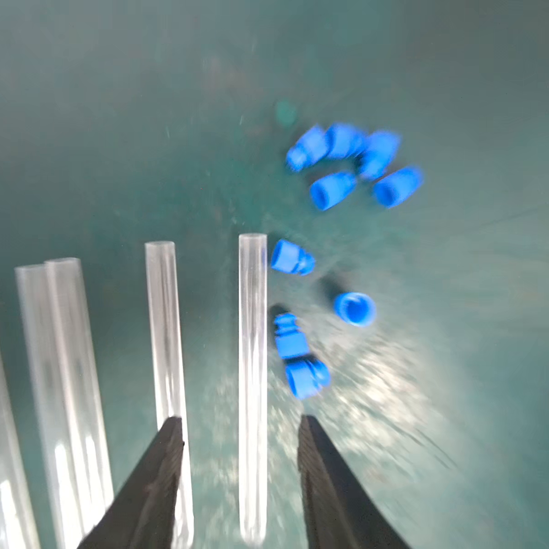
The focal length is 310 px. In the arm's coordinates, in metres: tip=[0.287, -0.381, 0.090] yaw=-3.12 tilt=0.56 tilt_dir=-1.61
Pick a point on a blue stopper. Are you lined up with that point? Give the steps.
Blue stopper: at (334, 185)
Where the gripper would land: (237, 378)
Error right in the image: about 0.052 m
Error up in the image: about 0.097 m
Image right, in the arm's axes = (cos(yaw), sin(yaw)) = (cos(-3.12), sin(-3.12)) = (-1.000, -0.022)
Image up, in the arm's axes = (-sin(yaw), cos(yaw)) = (0.022, -1.000)
Move = error right * image right + error up * image up = 0.052 * (-1.000, -0.022) + 0.097 * (0.022, -1.000) = (-0.050, -0.098) m
Goal = tip + move = (0.287, -0.381) + (-0.050, -0.098) = (0.237, -0.479) m
Length of the move = sqrt((-0.050)^2 + (-0.098)^2) = 0.110 m
Lined up (within 0.02 m)? 0.110 >= 0.02, so no
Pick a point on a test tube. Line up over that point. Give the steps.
Test tube: at (158, 250)
Where the gripper would land: (237, 378)
Error right in the image: about -0.044 m
Error up in the image: about 0.067 m
Image right, in the arm's axes = (cos(yaw), sin(yaw)) = (cos(-3.12), sin(-3.12)) = (-1.000, -0.022)
Image up, in the arm's axes = (-sin(yaw), cos(yaw)) = (0.022, -1.000)
Move = error right * image right + error up * image up = -0.044 * (-1.000, -0.022) + 0.067 * (0.022, -1.000) = (0.045, -0.066) m
Goal = tip + move = (0.287, -0.381) + (0.045, -0.066) = (0.332, -0.447) m
Length of the move = sqrt(0.045^2 + (-0.066)^2) = 0.080 m
Lined up before moving (within 0.02 m)? 0.080 >= 0.02, so no
